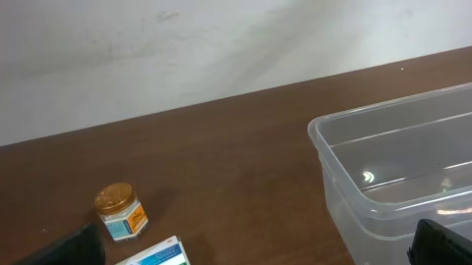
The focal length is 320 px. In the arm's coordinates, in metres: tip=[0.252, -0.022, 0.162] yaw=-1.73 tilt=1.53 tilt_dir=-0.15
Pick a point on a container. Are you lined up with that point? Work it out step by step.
Container: at (452, 155)
Going straight down, the gripper lands: below the image
Gap right in the image ≈ 0.190 m
Gap up in the image ≈ 0.222 m
Image right, in the arm's axes = (cos(yaw), sin(yaw)) = (cos(-1.73), sin(-1.73)) = (-0.159, -0.987)
Image up, in the arm's axes = (-sin(yaw), cos(yaw)) = (0.987, -0.159)
Move = gap right · image right + gap up · image up = 0.190 · (-0.159, -0.987) + 0.222 · (0.987, -0.159) = (0.189, -0.223) m
Target = tip + move = (0.252, -0.022) + (0.189, -0.223) = (0.441, -0.245) m
Distance to move = √(0.189² + (-0.223)²) = 0.292 m
Lined up (within 0.02 m)? 0.292 ≥ 0.02, so no
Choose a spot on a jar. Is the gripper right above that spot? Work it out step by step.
Jar: at (118, 206)
Going straight down, the gripper lands: below the image
Gap right in the image ≈ -0.160 m
Gap up in the image ≈ 0.169 m
Image right, in the arm's axes = (cos(yaw), sin(yaw)) = (cos(-1.73), sin(-1.73)) = (-0.159, -0.987)
Image up, in the arm's axes = (-sin(yaw), cos(yaw)) = (0.987, -0.159)
Move = gap right · image right + gap up · image up = -0.160 · (-0.159, -0.987) + 0.169 · (0.987, -0.159) = (0.192, 0.131) m
Target = tip + move = (0.252, -0.022) + (0.192, 0.131) = (0.444, 0.109) m
Distance to move = √(0.192² + 0.131²) = 0.232 m
Lined up (within 0.02 m)? 0.232 ≥ 0.02, so no
